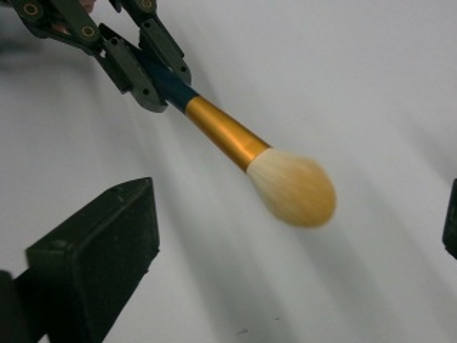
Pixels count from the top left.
In camera terms, the target is the brush at [287, 176]: what left/right, up/down and forward/back move should the gold ferrule at [234, 139] make to get there? Give it in centimetres.
Right 2.1 cm, down 1.5 cm, back 1.3 cm
Is the gold ferrule at [234, 139] over 3 cm wide? True or false?
False
